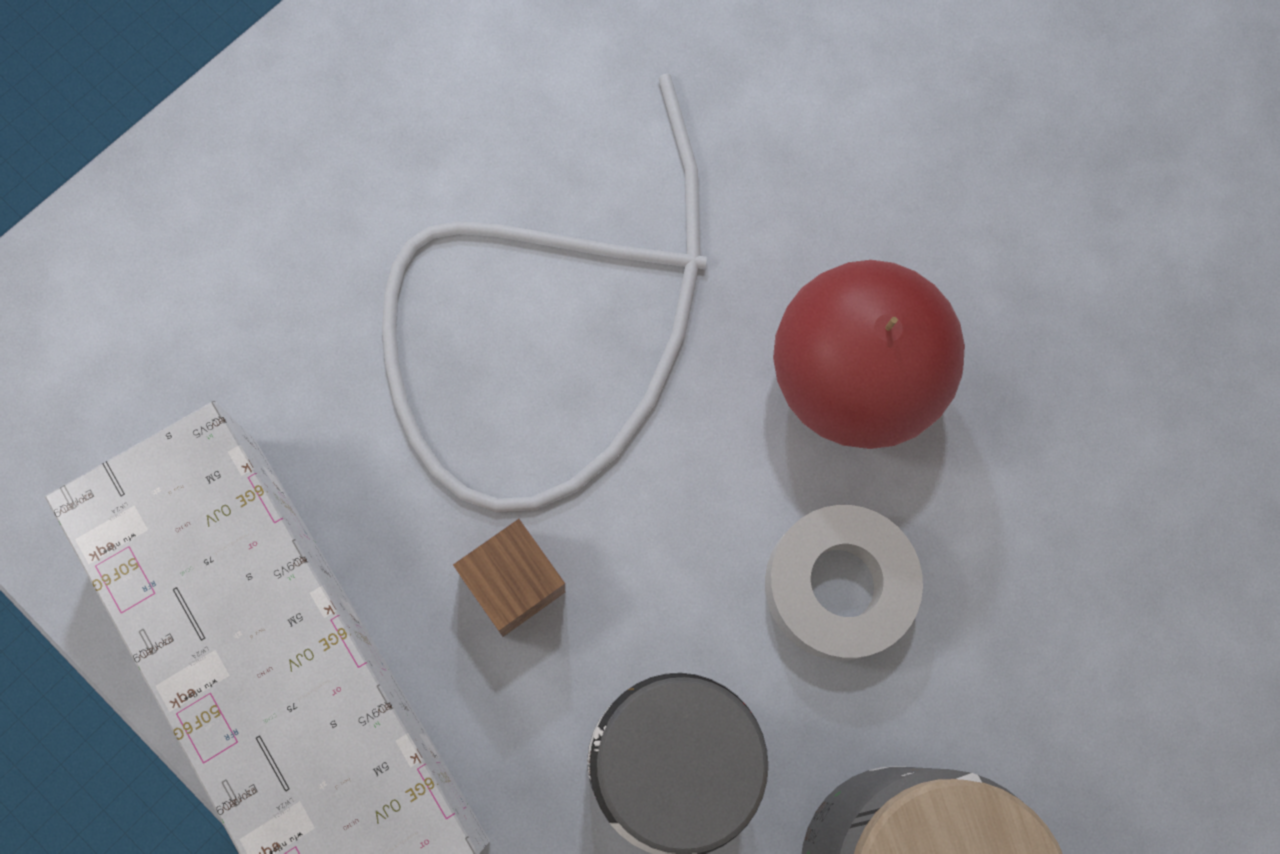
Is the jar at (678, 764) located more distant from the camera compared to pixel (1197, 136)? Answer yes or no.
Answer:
no
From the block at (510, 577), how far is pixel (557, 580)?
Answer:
20 mm
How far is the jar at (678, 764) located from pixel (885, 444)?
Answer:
176 mm
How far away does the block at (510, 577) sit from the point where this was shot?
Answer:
544 mm
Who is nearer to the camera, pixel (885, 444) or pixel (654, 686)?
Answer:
pixel (654, 686)
